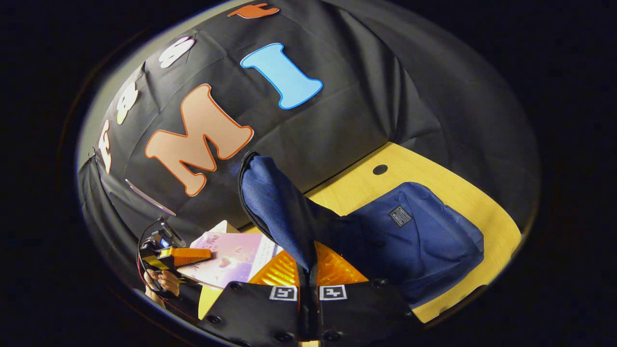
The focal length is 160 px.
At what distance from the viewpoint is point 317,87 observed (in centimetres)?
40.6

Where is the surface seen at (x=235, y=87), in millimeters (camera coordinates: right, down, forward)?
(-218, -303, 345)

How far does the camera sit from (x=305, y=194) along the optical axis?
2.088 ft

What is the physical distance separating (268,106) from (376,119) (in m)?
0.395

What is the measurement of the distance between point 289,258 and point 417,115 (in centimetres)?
70.9

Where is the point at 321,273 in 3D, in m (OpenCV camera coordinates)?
(0.008, 0.073, 0.084)

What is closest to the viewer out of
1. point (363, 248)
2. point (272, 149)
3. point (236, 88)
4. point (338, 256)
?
point (338, 256)

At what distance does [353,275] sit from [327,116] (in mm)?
491

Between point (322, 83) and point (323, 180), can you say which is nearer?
point (322, 83)

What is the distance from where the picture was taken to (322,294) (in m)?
0.057

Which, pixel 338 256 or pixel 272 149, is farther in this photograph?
pixel 272 149

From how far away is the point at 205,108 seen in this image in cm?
35.0

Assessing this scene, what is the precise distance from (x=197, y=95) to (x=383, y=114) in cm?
66.5

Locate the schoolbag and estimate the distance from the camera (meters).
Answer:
(419, 236), 0.212 meters

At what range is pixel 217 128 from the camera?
39.6cm

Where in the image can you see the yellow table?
[453,193]

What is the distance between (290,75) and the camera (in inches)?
14.47

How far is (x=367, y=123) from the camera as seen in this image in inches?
20.23

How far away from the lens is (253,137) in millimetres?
445
